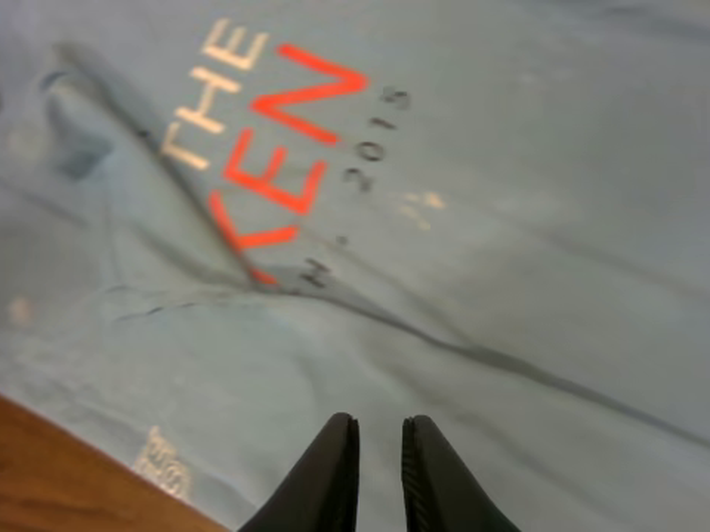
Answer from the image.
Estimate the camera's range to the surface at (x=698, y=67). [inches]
Close to 8.5 in.
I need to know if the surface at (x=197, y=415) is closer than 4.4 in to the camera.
no
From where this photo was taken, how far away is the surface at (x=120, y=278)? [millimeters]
Around 286 mm.
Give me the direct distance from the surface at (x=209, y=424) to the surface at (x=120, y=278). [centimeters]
It comes to 10.0 cm.
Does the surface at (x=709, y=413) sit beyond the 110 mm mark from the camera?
yes
